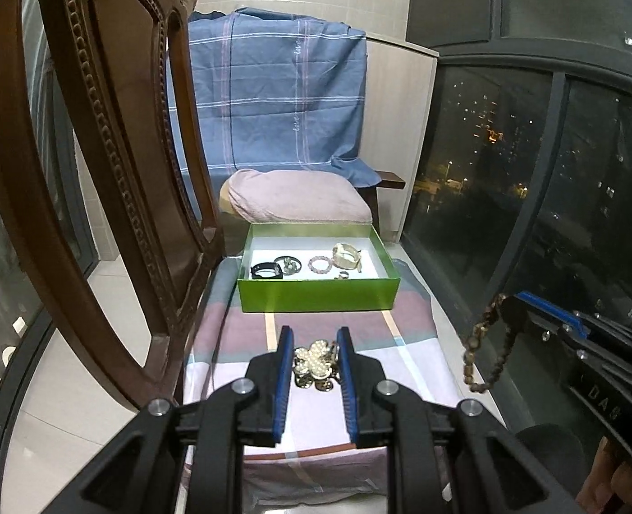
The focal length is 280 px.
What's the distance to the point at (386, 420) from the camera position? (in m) 0.065 meters, roughly.
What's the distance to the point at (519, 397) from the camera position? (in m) 0.656 meters, roughly.
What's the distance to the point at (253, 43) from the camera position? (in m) 0.895 meters, roughly.
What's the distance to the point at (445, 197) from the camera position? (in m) 1.192 meters, roughly.
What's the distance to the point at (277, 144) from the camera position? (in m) 1.147 meters, roughly.
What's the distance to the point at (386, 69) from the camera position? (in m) 1.050 meters, roughly.
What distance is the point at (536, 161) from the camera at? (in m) Maybe 0.635 meters.
